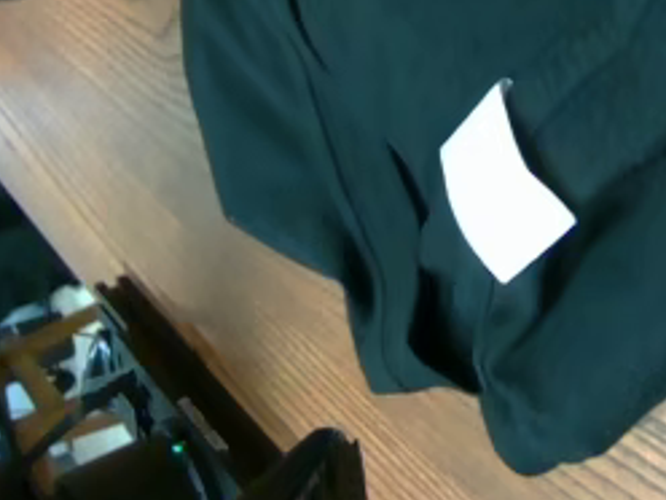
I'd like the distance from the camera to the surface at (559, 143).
About 7.3 in
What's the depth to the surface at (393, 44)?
About 9.0 in
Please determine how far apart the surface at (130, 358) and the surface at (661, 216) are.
About 15.6 in
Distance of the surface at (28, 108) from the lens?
About 26.1 in
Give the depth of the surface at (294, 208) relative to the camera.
About 11.5 in
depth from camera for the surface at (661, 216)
About 7.1 in
